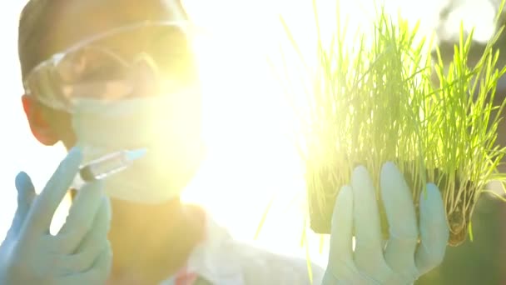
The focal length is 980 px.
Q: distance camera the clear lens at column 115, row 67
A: In camera coordinates, the clear lens at column 115, row 67 has a depth of 876 mm.
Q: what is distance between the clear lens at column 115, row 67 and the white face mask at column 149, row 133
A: The white face mask at column 149, row 133 lies at a distance from the clear lens at column 115, row 67 of about 72 mm.
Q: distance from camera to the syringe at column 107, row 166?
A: The depth of the syringe at column 107, row 166 is 747 mm.
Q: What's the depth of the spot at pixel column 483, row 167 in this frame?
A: The depth of the spot at pixel column 483, row 167 is 793 mm.
